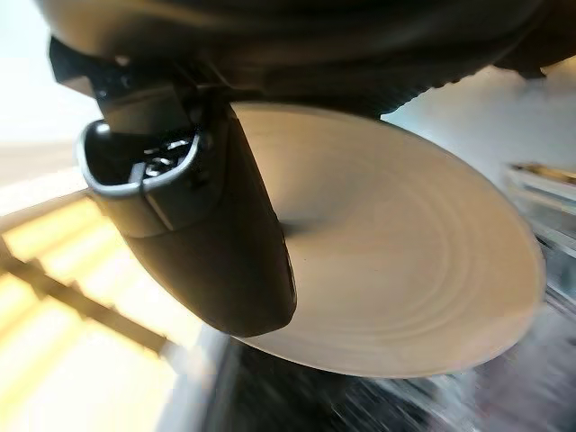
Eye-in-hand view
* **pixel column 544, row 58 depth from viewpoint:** 4.2 inches.
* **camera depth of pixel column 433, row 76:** 2.5 inches.
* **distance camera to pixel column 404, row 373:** 7.1 inches.
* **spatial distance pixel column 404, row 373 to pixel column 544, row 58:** 7.2 inches.
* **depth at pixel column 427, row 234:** 4.5 inches.
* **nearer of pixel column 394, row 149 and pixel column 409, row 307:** Pixel column 394, row 149.
